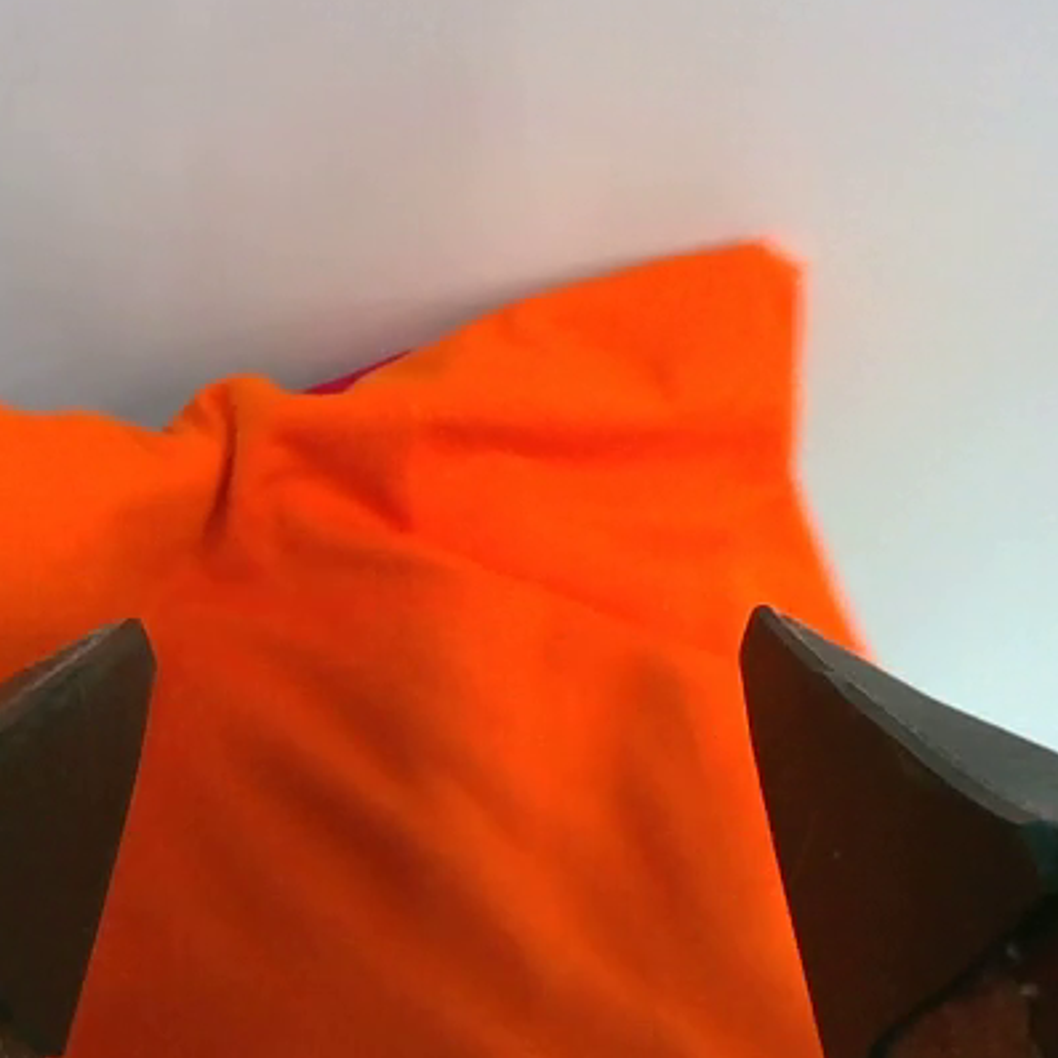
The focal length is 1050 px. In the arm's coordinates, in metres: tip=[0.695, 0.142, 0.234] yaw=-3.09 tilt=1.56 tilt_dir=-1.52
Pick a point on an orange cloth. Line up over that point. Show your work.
Orange cloth: pixel (449, 896)
Where the gripper would land: (407, 712)
Gap right in the picture ≈ 0.008 m
Gap up in the picture ≈ -0.026 m
Picture right, in the arm's axes = (cos(yaw), sin(yaw)) = (cos(-3.09), sin(-3.09)) = (-0.999, -0.052)
Picture up, in the arm's axes = (-sin(yaw), cos(yaw)) = (0.052, -0.999)
Move = gap right * picture right + gap up * picture up = 0.008 * (-0.999, -0.052) + (-0.026) * (0.052, -0.999) = (-0.009, 0.026) m
Goal = tip + move = (0.695, 0.142) + (-0.009, 0.026) = (0.686, 0.168) m
Length of the move = sqrt((-0.009)^2 + 0.026^2) = 0.028 m
Lined up to begin with (within 0.02 m)? 0.028 >= 0.02, so no
